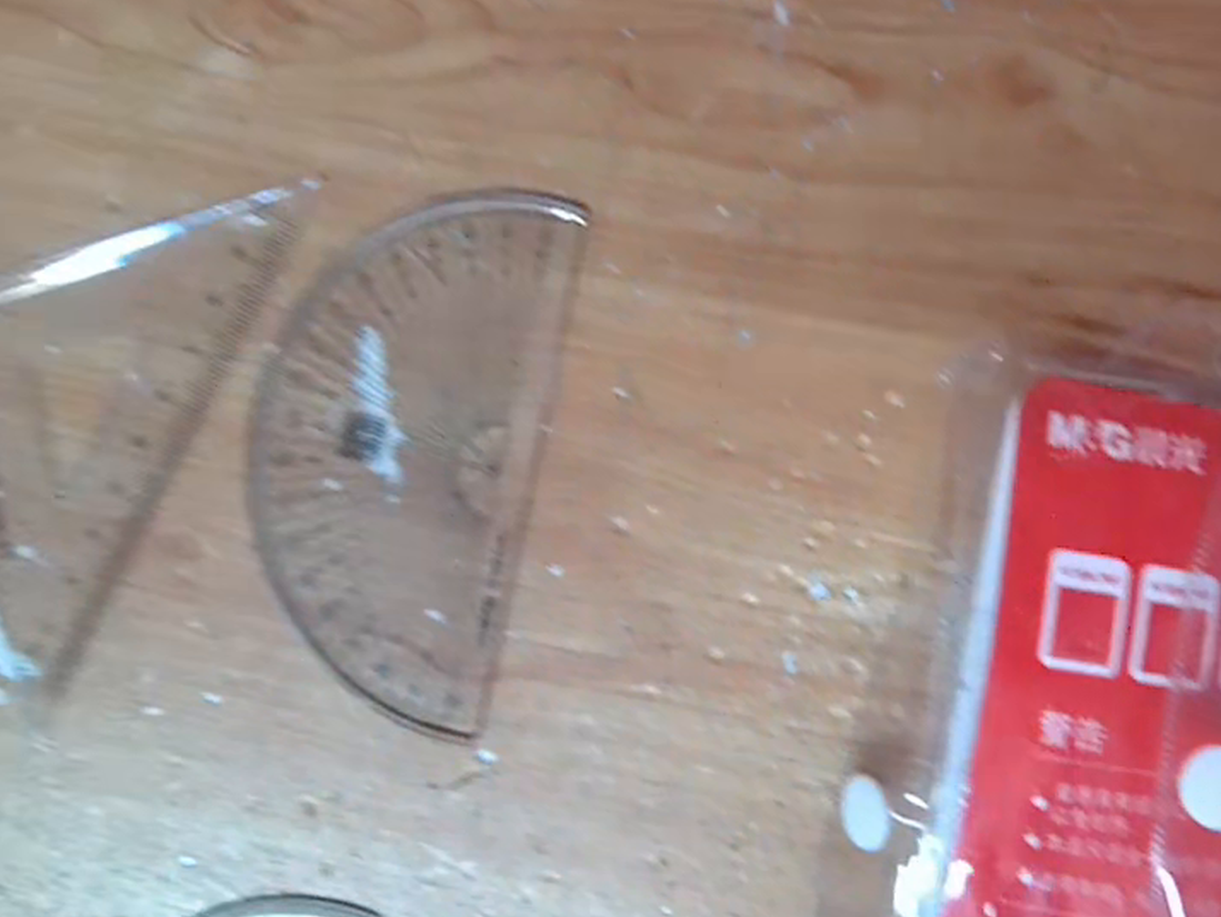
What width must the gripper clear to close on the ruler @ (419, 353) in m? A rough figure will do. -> 0.06m
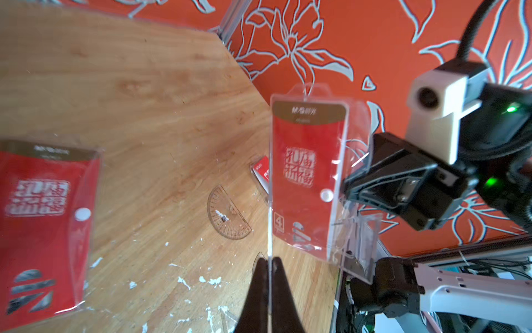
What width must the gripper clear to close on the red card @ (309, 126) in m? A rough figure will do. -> 0.07m
